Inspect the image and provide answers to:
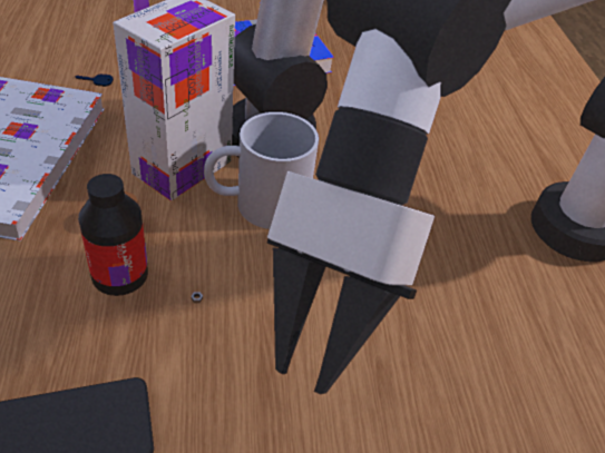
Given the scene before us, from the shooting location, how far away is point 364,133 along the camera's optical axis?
357 mm

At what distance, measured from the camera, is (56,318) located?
1.853 feet

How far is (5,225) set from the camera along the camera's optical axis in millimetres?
612

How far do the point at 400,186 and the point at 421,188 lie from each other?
385mm

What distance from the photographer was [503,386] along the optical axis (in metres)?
0.565

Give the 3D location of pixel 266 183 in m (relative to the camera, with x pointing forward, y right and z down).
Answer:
(0.623, -0.036, -0.044)

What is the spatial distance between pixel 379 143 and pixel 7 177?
462mm

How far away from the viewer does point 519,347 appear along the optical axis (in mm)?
596

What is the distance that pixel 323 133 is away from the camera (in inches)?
31.37

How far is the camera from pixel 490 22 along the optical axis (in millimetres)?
364

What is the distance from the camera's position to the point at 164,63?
1.842 ft

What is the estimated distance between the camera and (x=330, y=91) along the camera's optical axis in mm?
863

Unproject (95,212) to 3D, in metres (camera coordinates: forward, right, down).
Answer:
(0.526, -0.176, -0.012)

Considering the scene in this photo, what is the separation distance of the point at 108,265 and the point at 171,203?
14.2cm

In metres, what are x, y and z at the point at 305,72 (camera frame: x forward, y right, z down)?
(0.666, 0.004, -0.165)
